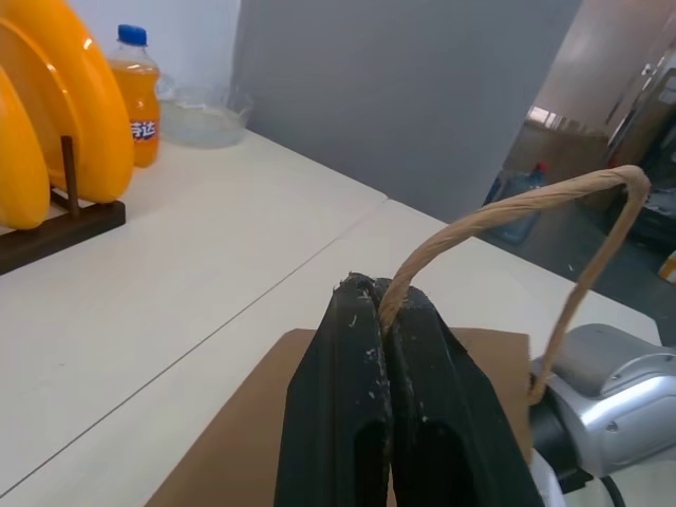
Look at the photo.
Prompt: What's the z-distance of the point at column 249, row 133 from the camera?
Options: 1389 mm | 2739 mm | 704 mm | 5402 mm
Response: 704 mm

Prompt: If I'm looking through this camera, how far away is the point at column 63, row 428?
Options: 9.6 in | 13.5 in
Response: 9.6 in

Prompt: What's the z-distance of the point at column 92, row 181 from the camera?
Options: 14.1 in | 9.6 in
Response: 14.1 in

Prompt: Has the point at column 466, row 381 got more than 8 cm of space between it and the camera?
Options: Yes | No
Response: No

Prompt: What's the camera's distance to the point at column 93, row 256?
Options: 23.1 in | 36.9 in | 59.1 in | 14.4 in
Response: 14.4 in

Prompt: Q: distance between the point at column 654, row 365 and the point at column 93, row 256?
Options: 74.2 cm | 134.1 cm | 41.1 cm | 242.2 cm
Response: 41.1 cm

